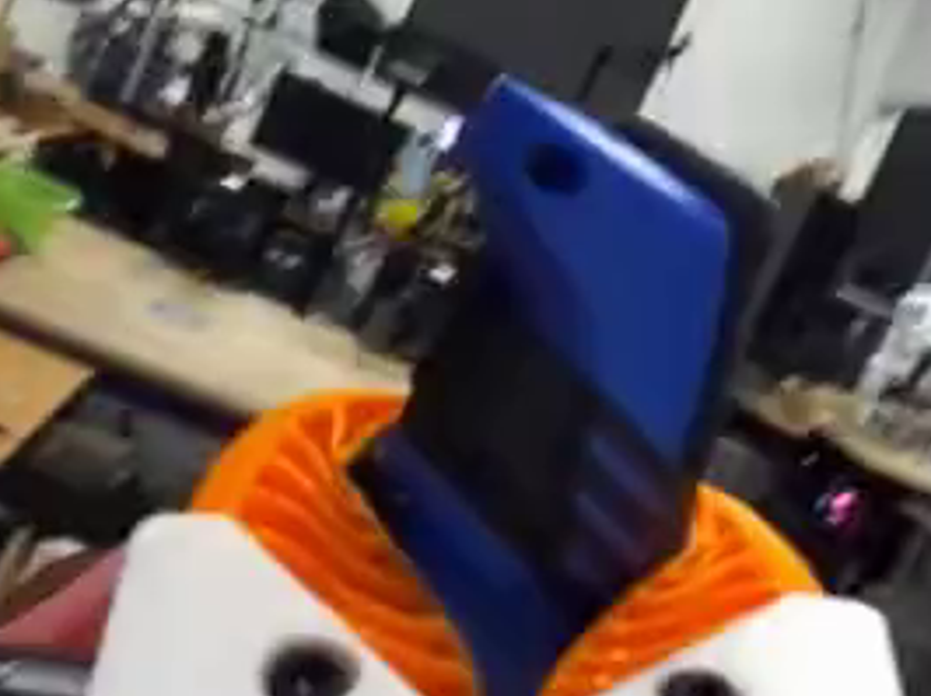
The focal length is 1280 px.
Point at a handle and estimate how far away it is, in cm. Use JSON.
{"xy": [568, 337], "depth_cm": 16.7}
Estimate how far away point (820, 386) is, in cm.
549.9
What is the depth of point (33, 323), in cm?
213.9
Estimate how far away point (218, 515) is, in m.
0.164
